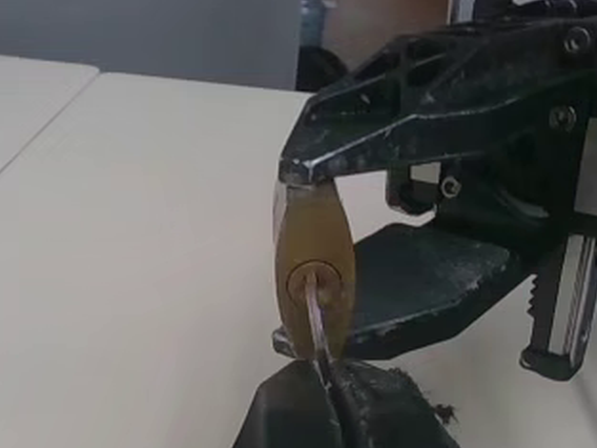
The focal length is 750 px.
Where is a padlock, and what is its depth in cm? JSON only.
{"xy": [313, 250], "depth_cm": 10.2}
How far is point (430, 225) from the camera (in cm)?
17.4
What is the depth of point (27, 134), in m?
0.516
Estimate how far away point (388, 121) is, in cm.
11.0
